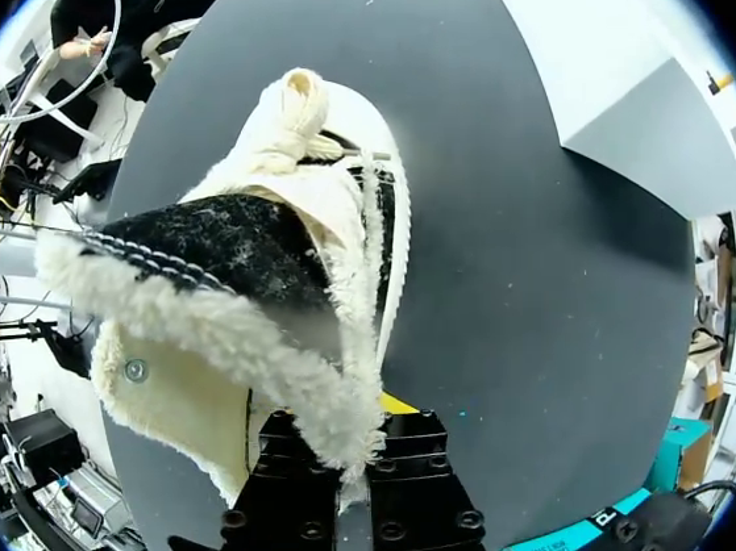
**Tell me how far into the scene the spot at pixel <385, 116> sits, measured from the camera. I need it in inches. Leave out the unit.**
6.5

**Guess how far the spot at pixel <232, 107> is from the lens. I need it in inches. Leave out the unit.**
6.5

**I need to know: is the spot at pixel <554, 257> over 10 inches from the camera? Answer yes or no.**
no

**the depth at the spot at pixel <487, 412>, in inches? Leave out the unit.**
6.1

